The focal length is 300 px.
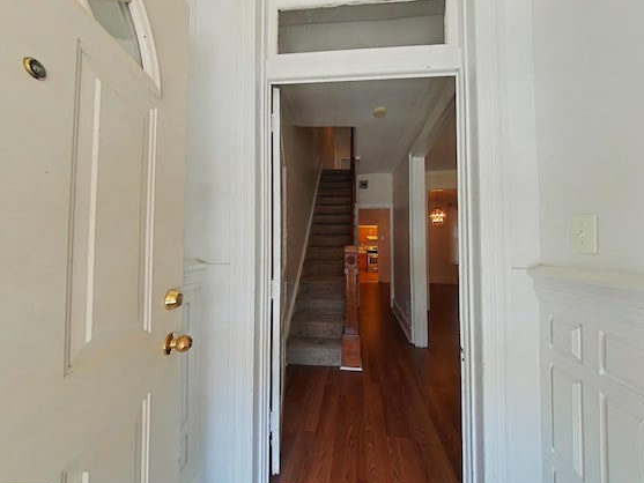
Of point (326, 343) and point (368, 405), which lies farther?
point (326, 343)

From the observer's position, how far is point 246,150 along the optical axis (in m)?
1.39

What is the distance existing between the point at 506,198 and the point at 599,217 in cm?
34

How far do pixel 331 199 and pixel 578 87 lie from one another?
15.9 feet

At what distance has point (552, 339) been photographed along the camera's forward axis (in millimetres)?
1144

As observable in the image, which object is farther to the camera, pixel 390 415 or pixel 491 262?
pixel 390 415

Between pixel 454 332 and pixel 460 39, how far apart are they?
4027 mm

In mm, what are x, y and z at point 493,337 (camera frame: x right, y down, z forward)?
(711, 400, 1239)

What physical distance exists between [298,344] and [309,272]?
1.28 m

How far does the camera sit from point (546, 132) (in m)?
1.17

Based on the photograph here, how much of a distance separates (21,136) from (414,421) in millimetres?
2552

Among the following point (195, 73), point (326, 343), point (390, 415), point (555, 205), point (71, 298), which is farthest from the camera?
point (326, 343)

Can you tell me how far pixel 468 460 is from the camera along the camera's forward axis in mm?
1366

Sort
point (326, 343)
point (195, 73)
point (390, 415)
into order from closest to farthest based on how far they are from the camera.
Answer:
point (195, 73)
point (390, 415)
point (326, 343)

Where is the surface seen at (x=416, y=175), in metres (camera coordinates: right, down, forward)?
(1.26, -0.88, 3.96)

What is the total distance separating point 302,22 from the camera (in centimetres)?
164

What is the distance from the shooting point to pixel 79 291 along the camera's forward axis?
1.99 ft

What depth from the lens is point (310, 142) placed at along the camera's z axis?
180 inches

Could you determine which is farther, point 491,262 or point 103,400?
point 491,262

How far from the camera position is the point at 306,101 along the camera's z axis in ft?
9.01

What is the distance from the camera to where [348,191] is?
597 cm

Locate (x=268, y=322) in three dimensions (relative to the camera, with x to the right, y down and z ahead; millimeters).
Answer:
(-261, 406, 1527)

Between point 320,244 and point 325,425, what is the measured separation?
311 cm
